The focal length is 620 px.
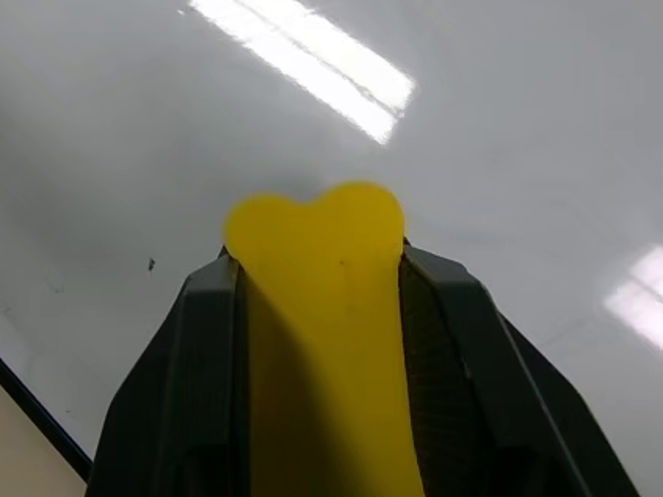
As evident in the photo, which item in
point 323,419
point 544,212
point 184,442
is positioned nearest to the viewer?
point 184,442

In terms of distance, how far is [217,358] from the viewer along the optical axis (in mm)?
70

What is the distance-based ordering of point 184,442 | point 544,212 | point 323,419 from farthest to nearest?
point 544,212 > point 323,419 > point 184,442

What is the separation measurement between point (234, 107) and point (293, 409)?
7.4 centimetres

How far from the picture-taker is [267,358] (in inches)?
3.63

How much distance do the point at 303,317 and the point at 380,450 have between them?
0.070 ft

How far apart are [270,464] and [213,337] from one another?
0.086ft

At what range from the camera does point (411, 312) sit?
0.295 feet

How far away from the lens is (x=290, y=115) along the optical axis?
13.7 cm

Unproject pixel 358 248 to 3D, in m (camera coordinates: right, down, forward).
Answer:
(0.004, 0.000, 0.096)

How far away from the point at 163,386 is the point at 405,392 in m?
0.039

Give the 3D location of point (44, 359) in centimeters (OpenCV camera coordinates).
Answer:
(-6.7, 2.6, 13.8)

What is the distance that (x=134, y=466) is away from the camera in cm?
6.1

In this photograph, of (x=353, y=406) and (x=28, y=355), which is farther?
(x=28, y=355)

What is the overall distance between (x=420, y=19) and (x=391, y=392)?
3.28 inches

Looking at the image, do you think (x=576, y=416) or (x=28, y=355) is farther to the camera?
(x=28, y=355)

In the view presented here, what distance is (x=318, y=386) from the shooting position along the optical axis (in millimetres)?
92

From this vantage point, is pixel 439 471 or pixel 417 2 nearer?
pixel 439 471

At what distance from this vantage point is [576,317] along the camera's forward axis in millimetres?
128

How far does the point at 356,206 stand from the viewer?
98 millimetres

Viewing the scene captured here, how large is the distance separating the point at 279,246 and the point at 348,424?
2.8 cm

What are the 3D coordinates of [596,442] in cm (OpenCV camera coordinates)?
(2.7, 2.0, 6.7)

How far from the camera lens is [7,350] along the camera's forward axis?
13.9cm
